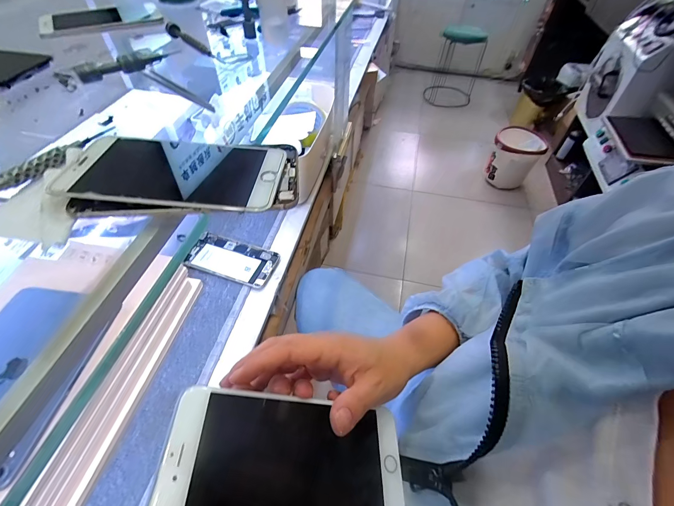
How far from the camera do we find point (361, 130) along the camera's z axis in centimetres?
185.9

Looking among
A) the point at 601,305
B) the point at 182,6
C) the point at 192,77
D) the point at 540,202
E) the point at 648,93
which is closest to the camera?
the point at 601,305

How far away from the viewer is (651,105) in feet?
3.67

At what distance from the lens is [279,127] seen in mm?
611

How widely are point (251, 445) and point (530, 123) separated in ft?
7.52

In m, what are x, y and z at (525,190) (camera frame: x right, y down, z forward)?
(0.979, -0.327, 1.639)

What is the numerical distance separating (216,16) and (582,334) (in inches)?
24.14

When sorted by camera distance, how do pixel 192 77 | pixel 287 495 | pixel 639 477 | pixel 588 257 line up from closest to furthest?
pixel 639 477 → pixel 588 257 → pixel 287 495 → pixel 192 77

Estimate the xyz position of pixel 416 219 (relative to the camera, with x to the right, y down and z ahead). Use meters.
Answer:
(0.424, -0.180, 1.677)

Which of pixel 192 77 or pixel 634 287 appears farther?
pixel 192 77

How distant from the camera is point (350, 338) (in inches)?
10.32

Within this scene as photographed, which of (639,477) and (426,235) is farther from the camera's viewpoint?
(426,235)

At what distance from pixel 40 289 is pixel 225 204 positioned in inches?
14.15

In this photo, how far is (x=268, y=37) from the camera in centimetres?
43.0

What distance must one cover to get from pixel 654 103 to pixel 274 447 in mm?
1602

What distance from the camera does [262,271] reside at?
1.715 ft

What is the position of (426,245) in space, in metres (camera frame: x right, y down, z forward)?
(0.486, -0.040, 1.711)

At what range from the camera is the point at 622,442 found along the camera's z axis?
15.5 centimetres

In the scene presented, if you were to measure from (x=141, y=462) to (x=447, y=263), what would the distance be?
1592 millimetres

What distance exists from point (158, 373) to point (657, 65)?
5.655 feet

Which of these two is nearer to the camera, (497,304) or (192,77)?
(497,304)

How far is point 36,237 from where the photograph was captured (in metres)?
0.20

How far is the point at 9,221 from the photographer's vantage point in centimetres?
21.1
